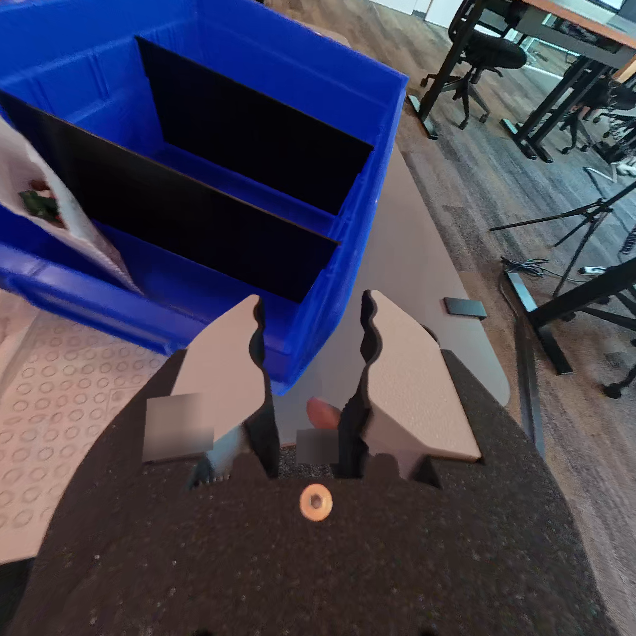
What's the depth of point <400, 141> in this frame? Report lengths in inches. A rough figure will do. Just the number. 74
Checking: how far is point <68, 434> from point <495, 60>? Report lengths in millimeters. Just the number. 2988
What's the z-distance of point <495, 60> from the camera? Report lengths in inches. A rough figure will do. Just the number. 76
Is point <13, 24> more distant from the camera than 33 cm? nope
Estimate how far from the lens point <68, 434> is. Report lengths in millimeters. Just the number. 142
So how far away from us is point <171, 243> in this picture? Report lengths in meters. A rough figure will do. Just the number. 0.20
